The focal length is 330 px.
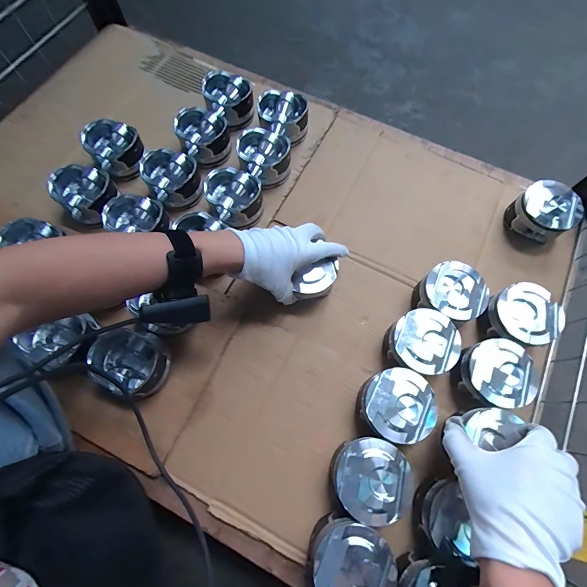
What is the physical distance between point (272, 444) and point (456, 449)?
0.22m

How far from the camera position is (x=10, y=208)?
0.51 meters

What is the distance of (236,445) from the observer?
0.42 metres

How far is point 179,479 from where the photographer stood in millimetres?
396

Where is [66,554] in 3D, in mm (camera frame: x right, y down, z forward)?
(-174, 200, 252)

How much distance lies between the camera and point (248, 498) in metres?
0.40

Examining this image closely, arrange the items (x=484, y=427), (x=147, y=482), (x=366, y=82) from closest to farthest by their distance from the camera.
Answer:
(x=484, y=427)
(x=147, y=482)
(x=366, y=82)

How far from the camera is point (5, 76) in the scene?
22.73 inches

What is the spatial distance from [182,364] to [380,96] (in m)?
0.87

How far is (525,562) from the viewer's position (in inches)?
9.88

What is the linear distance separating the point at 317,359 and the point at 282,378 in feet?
0.18

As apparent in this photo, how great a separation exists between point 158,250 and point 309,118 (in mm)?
413

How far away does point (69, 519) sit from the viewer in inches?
10.19

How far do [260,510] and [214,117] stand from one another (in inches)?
22.94

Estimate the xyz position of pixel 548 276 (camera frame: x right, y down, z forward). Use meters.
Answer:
(0.398, -0.026, 0.513)

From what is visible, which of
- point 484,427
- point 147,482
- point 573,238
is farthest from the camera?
point 573,238

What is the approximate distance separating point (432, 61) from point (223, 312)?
36.89 inches

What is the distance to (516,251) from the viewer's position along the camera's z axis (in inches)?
20.76

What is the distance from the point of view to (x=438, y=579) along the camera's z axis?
32.9 cm

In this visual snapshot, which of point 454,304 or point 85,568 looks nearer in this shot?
point 85,568

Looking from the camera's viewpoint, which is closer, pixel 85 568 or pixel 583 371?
pixel 85 568

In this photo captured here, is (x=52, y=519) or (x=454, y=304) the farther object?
(x=454, y=304)

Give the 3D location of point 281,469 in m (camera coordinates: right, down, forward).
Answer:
(-0.015, 0.223, 0.416)
